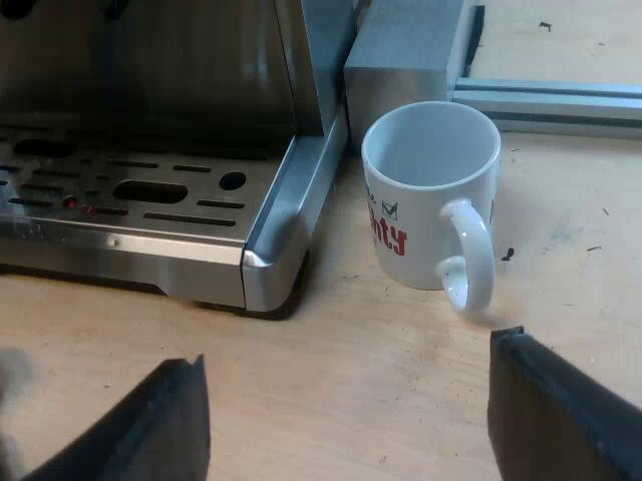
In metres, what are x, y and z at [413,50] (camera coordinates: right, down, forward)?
(0.061, -0.148, 0.452)

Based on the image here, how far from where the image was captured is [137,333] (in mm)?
418

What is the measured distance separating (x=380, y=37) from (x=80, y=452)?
1.437ft

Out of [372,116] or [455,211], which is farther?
[372,116]

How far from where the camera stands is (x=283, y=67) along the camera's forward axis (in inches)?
16.29

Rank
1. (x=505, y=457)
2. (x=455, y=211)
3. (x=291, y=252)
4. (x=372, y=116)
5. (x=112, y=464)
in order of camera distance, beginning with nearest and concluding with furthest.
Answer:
(x=112, y=464)
(x=505, y=457)
(x=455, y=211)
(x=291, y=252)
(x=372, y=116)

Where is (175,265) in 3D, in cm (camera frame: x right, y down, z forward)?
(-9.9, 0.9, 39.2)

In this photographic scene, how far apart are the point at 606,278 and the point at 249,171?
0.246m

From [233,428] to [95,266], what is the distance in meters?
0.149

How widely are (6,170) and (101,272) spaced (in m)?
0.124

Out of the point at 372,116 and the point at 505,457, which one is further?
the point at 372,116

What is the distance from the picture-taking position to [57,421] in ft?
1.254

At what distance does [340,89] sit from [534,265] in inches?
7.71

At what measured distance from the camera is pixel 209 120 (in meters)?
0.467

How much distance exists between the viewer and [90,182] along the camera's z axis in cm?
44.2

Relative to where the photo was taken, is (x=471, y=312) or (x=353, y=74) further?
(x=353, y=74)

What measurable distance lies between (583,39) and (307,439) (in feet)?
1.458

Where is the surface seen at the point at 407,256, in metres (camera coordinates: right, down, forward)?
(0.049, 0.003, 0.387)

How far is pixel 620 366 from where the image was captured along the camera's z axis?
355mm

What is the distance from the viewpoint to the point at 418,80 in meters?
0.442

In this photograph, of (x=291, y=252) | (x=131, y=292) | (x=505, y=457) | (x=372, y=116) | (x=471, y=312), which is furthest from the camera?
(x=372, y=116)

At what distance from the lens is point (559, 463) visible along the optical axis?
0.088 meters

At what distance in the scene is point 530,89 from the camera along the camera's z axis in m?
0.485
